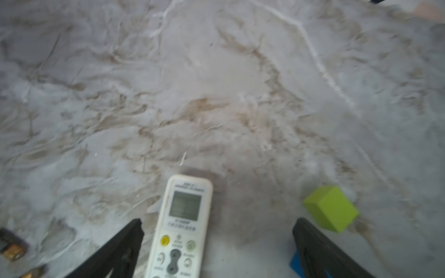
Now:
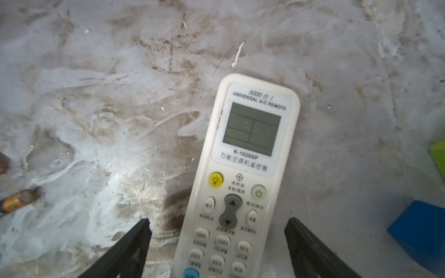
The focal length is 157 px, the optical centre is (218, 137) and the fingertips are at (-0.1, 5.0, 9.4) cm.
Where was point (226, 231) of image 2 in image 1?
[171, 277]
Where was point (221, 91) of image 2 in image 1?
[168, 184]
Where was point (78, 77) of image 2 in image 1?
[86, 182]
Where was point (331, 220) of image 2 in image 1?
[250, 262]
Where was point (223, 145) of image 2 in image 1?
[169, 217]
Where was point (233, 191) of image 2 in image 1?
[175, 247]
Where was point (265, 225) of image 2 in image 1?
[195, 268]
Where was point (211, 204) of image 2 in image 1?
[161, 257]
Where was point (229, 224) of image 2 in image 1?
[172, 270]
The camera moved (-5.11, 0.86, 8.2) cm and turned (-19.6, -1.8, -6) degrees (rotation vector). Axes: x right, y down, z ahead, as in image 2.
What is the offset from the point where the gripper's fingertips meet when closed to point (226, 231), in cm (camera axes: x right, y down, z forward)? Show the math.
Same point in image 1: (171, 277)
Lens distortion: small
With the camera's turn undone = (171, 277) rotated by (19.6, 1.8, 6) degrees = (176, 196)
Disparity in x = 176 - 226 = -50 px
Pixels from centre = 176 - 218 = -42 px
Depth = (focal length * move right - pixels from centre * move ahead) / disparity = (157 * (-5.11) - (-42) * 8.2) / (-50) = (-802.27 - (-344.4)) / (-50) = -457.87 / (-50) = 9.2 cm
Right of the camera ~ 0.4 cm
Down from the camera ~ 5.2 cm
Offset = (right, down, depth) - fingertips = (0.4, 5.2, 9.2) - (-0.1, 5.0, 9.4) = (0.5, 0.2, -0.2) cm
Between the fingers? yes
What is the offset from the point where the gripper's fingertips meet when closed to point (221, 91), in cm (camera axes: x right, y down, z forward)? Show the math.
Same point in image 1: (168, 184)
Lens distortion: small
With the camera's turn undone = (168, 184) rotated by (19.6, 1.8, 6) degrees = (173, 124)
Disparity in x = 173 - 221 = -48 px
Pixels from centre = 173 - 218 = -45 px
Depth = (focal length * move right - pixels from centre * move ahead) / disparity = (157 * (-5.11) - (-45) * 8.2) / (-48) = (-802.27 - (-369)) / (-48) = -433.27 / (-48) = 9.0 cm
Right of the camera = (x - centre x) * depth / focal length = (221 - 218) * 9.0 / 157 = 0.2 cm
Down from the camera = (y - centre y) * depth / focal length = (91 - 137) * 9.0 / 157 = -2.6 cm
Offset = (right, down, depth) - fingertips = (0.2, -2.6, 9.0) - (-0.1, 5.0, 9.4) = (0.3, -7.6, -0.4) cm
Between the fingers? no
